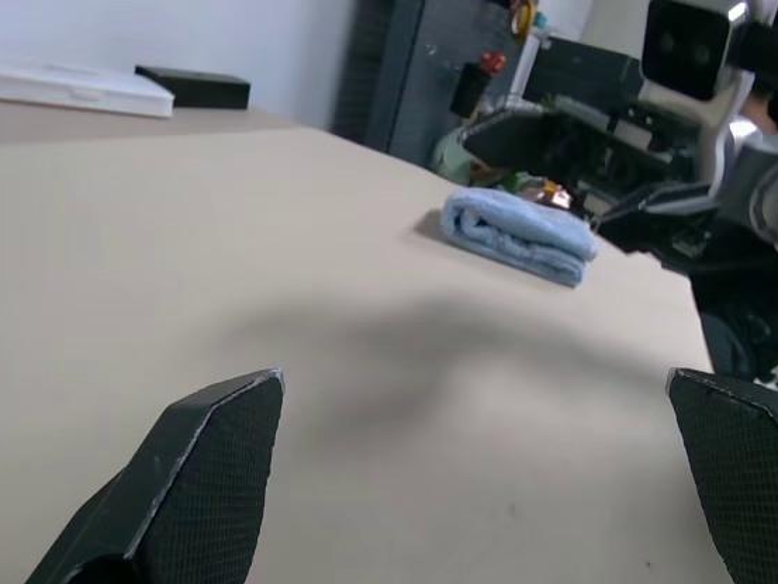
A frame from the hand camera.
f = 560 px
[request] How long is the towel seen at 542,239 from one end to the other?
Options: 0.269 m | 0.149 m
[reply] 0.149 m
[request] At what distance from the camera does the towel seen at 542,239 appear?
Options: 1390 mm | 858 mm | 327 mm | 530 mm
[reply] 530 mm
